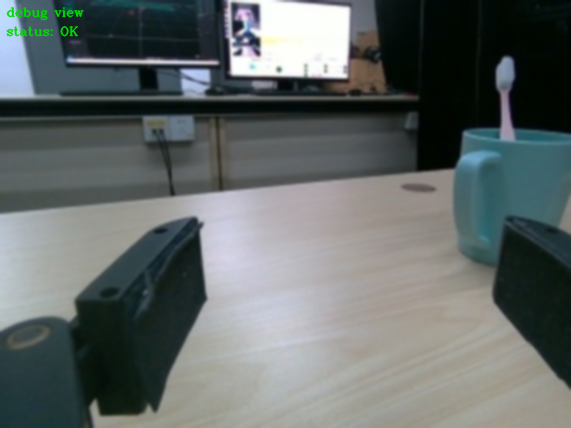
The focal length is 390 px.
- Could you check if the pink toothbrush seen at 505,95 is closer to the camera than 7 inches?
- No
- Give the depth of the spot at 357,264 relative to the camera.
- I'd estimate 12.0 inches.
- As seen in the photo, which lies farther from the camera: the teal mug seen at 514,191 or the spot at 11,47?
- That would be the spot at 11,47.
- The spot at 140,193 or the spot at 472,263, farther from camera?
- It would be the spot at 140,193.
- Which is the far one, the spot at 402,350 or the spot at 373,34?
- The spot at 373,34.
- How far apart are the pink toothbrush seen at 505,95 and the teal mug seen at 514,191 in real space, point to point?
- Straight line: 4.6 inches.
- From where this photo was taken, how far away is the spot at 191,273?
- Close to 3.6 inches.
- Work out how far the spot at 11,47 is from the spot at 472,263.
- Best guess: 98.4 inches.
